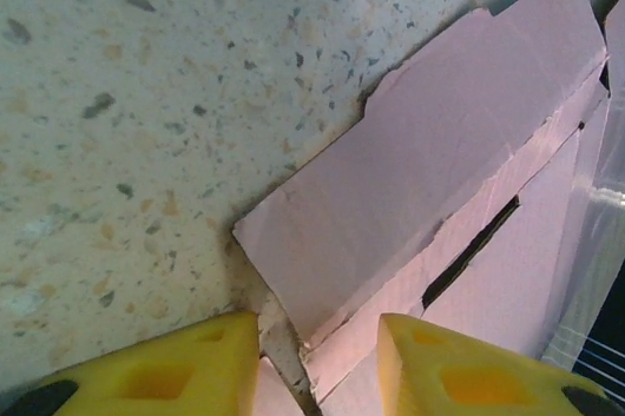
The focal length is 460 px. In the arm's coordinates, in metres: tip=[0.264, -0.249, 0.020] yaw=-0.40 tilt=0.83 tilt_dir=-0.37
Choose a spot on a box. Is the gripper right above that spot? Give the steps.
Box: at (441, 147)
Going straight down, the gripper lands at: (317, 337)
Gap right in the picture ≈ 0.040 m
Gap up in the picture ≈ 0.030 m
Picture right, in the arm's axes = (cos(yaw), sin(yaw)) = (cos(-0.40), sin(-0.40)) = (0.921, -0.389)
Picture up, in the arm's axes = (-sin(yaw), cos(yaw)) = (0.389, 0.921)
Move = gap right × picture right + gap up × picture up = 0.040 × (0.921, -0.389) + 0.030 × (0.389, 0.921) = (0.049, 0.012) m
New position = tip + move = (0.264, -0.249) + (0.049, 0.012) = (0.313, -0.237) m
Distance to move = √(0.049² + 0.012²) = 0.050 m
Lined up (within 0.02 m)? 0.050 ≥ 0.02, so no
